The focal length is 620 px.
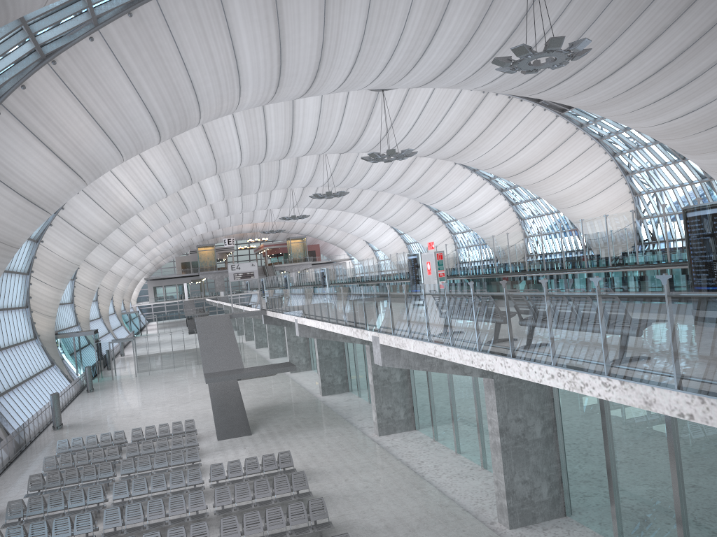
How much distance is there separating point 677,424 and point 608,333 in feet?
21.0

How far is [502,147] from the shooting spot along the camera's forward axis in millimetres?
52314

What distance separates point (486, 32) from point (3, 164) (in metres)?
22.4

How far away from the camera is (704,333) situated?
5.27 metres

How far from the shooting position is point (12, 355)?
36264 millimetres

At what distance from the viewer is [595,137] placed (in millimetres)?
50353

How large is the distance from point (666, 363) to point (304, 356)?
3909cm

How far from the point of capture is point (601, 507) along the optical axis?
45.6 feet

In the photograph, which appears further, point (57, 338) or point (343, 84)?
point (57, 338)

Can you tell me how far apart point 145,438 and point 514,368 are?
2191cm

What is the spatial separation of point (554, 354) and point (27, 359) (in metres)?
39.4

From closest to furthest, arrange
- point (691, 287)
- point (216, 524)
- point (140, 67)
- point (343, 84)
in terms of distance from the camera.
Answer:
point (691, 287) < point (216, 524) < point (140, 67) < point (343, 84)

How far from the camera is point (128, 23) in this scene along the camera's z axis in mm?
22957

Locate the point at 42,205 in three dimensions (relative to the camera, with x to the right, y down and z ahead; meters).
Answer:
(-13.94, -2.79, 27.37)

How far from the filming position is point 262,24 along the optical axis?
84.8 ft

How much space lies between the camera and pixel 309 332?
78.0 feet

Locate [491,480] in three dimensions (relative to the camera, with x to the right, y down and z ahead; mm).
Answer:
(3923, 6229, 18260)

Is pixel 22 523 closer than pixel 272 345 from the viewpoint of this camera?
Yes

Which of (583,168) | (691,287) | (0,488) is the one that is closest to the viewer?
(691,287)

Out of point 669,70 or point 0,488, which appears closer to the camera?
point 0,488

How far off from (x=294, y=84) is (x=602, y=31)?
52.0 feet

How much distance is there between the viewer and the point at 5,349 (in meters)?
35.4

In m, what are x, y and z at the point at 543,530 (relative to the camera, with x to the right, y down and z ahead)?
(4.34, 6.15, 14.56)
